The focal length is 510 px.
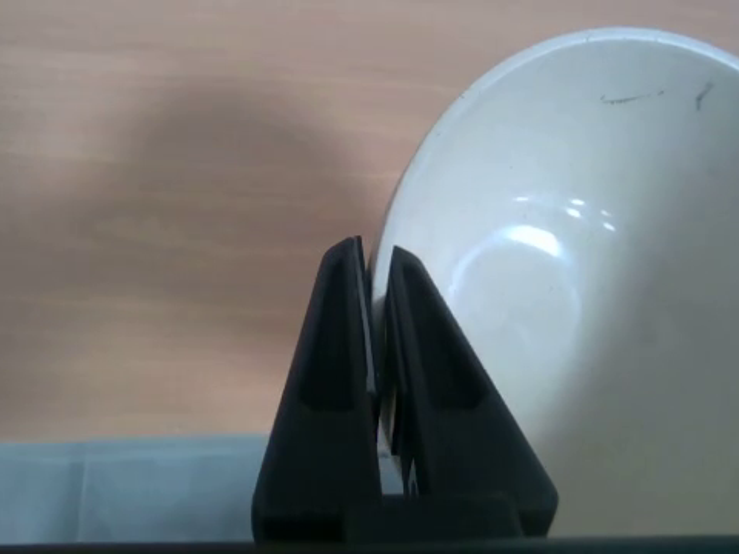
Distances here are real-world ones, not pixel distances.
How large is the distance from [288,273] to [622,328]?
0.522ft

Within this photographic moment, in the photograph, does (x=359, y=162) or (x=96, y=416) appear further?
(x=359, y=162)

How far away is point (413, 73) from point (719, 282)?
0.835ft

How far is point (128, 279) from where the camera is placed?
0.780 ft

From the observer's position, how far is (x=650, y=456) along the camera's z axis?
0.15 metres

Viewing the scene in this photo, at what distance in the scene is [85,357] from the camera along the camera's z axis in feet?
0.72

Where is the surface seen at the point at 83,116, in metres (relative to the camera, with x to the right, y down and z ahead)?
(-0.158, -0.089, 0.266)

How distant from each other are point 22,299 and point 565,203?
0.23 m

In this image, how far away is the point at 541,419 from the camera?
0.530 ft

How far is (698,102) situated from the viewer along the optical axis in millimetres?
133

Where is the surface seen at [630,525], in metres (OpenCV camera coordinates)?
(0.071, 0.068, 0.140)

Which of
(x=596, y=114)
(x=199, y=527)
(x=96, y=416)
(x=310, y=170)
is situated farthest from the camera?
(x=199, y=527)

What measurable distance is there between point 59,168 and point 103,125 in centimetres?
3.5

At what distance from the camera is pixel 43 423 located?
8.01 inches

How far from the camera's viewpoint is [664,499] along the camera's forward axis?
0.465 feet

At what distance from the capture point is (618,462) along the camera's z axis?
0.15 meters

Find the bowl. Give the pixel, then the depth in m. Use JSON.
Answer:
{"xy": [613, 293], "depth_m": 0.165}
